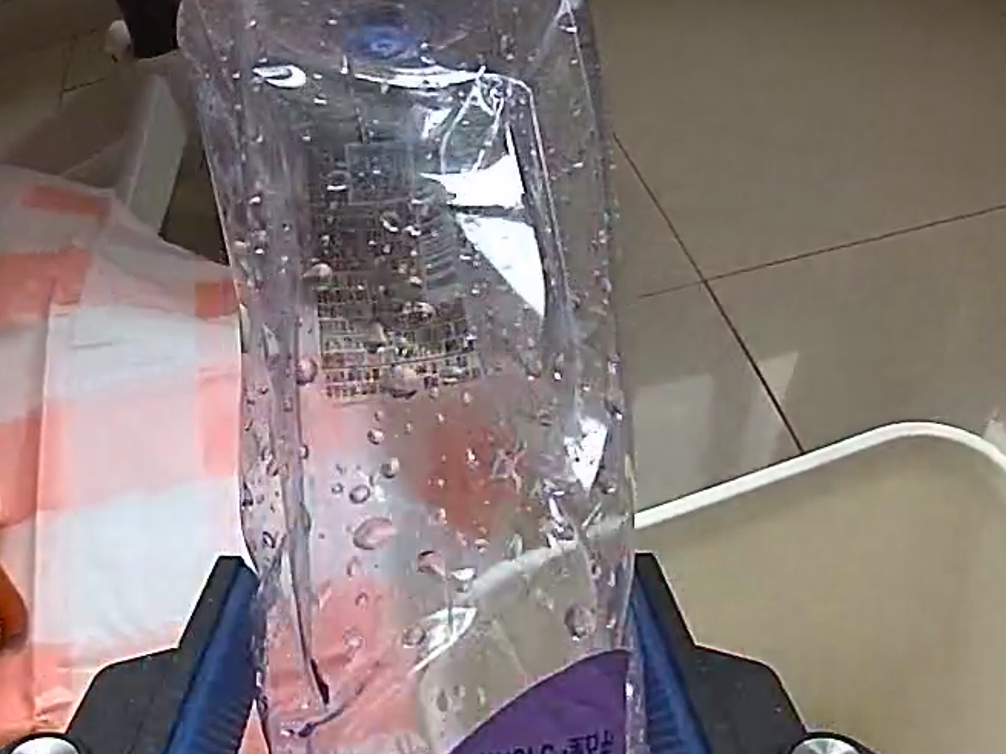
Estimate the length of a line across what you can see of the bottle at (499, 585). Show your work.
Physical span ~ 4.6 cm
Opposite edges: (254, 605), (632, 575)
Apparent span = sqrt((632 - 254)**2 + (605 - 575)**2) = 379 px
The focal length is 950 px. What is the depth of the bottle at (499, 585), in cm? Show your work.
Distance from the camera = focal length * physical span / apparent span = 950 * 4.6 / 379 = 11.5 cm
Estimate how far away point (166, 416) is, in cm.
37.2
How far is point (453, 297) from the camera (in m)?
0.120
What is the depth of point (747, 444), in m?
0.644
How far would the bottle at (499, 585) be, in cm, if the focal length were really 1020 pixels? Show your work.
Distance from the camera = focal length * physical span / apparent span = 1020 * 4.6 / 379 = 12.4 cm
